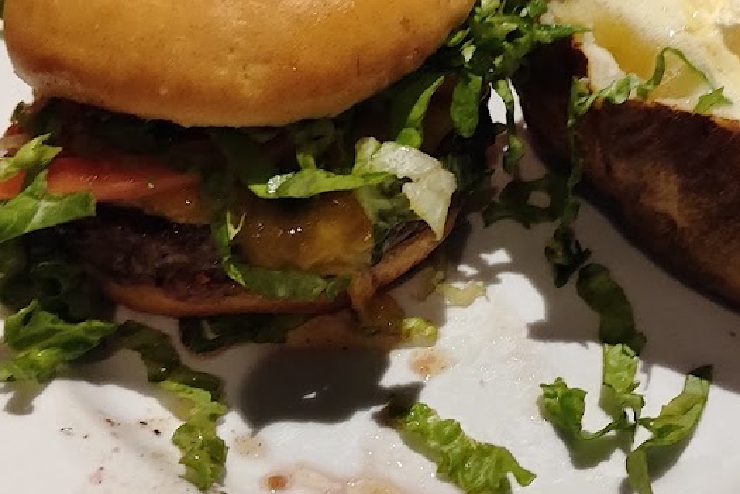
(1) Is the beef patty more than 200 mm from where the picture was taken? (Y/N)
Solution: Y
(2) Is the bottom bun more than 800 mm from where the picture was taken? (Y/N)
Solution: N
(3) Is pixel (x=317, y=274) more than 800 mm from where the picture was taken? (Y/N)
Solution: N
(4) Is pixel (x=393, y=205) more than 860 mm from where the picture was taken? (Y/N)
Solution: N
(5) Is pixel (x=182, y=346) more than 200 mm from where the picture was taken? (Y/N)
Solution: Y
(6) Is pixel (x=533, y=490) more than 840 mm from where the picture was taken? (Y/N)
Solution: N
